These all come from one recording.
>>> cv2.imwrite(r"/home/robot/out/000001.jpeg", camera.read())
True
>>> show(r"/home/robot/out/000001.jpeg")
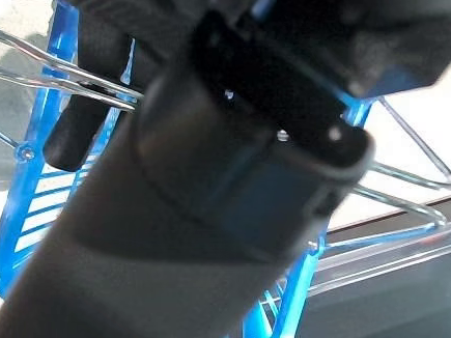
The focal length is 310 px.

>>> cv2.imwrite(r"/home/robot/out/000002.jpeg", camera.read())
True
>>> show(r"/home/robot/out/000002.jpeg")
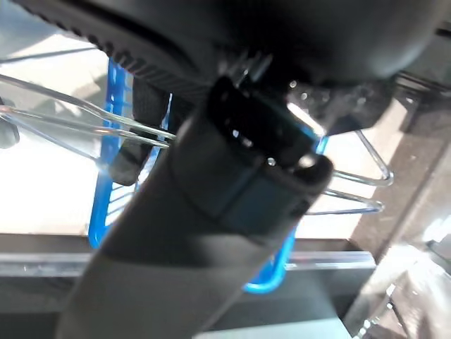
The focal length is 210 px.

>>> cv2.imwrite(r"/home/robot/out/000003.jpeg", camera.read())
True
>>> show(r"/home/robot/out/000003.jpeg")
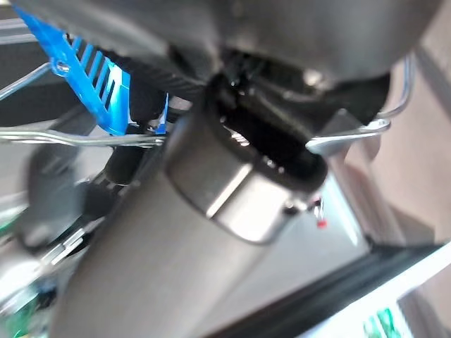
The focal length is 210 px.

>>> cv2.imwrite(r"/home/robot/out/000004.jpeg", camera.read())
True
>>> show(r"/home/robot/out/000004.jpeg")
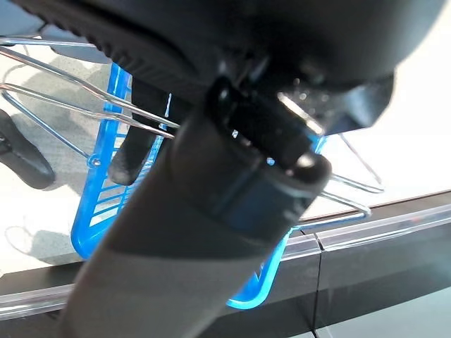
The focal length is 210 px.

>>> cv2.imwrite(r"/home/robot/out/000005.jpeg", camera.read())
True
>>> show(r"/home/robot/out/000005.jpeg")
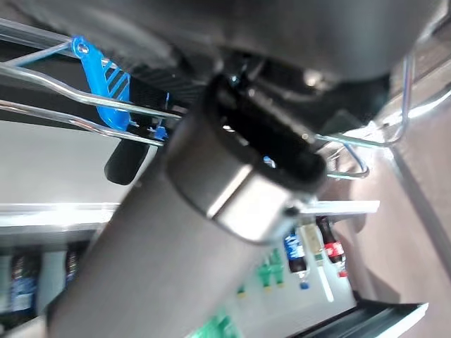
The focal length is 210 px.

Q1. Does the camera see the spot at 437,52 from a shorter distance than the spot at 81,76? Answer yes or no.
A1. No.

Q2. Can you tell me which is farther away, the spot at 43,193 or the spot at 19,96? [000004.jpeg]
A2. The spot at 43,193.

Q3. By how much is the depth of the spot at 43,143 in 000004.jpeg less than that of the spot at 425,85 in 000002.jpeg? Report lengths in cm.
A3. 7.0 centimetres.

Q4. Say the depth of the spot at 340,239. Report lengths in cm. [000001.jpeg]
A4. Approximately 61.4 centimetres.

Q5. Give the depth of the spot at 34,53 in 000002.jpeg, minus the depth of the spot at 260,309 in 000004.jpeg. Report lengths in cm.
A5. -10.7 centimetres.

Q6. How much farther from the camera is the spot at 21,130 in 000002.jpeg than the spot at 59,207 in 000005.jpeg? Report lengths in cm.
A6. 6.0 centimetres.

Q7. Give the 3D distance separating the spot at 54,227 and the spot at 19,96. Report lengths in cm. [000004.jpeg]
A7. Approximately 26.5 centimetres.

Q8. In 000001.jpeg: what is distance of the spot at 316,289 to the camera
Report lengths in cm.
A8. Approximately 50.5 centimetres.

